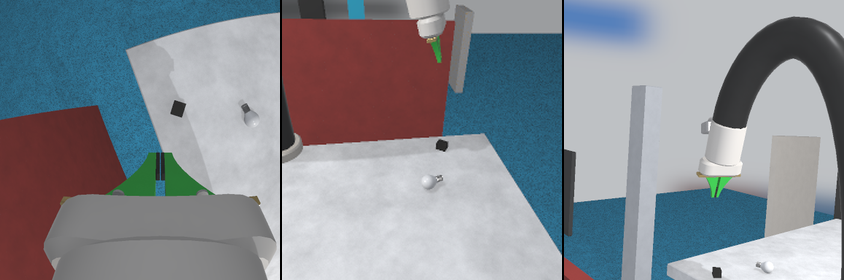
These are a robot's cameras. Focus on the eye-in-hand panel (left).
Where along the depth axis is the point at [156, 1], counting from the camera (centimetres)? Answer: 108.9
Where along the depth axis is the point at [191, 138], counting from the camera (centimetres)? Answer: 30.8
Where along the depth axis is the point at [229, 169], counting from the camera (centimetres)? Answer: 31.3
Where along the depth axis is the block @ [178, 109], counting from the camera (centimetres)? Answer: 28.5
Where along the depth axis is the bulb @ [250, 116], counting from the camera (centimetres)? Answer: 27.0
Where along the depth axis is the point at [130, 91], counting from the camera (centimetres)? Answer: 122.9
